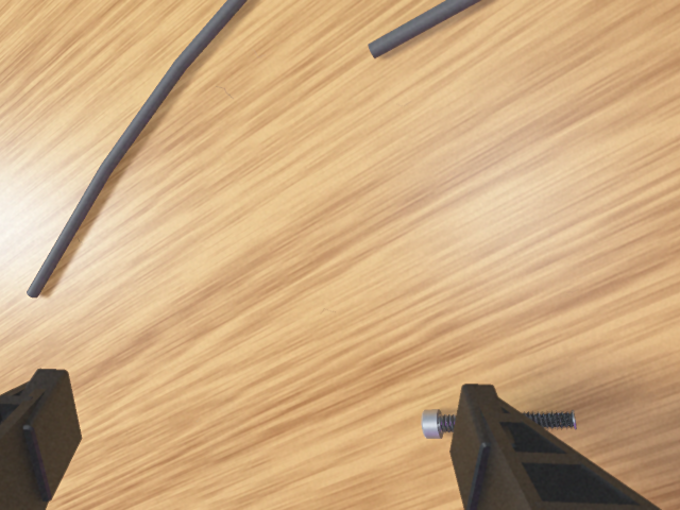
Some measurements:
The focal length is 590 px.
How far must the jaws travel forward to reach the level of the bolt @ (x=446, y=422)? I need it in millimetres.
20 mm.
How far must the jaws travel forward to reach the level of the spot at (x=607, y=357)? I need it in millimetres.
20 mm.
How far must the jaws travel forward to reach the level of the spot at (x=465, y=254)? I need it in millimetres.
42 mm.
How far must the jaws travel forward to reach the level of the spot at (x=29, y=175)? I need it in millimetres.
107 mm.
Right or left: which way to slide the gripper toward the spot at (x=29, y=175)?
Left.
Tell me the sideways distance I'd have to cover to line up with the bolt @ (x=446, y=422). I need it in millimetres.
Right by 46 mm.
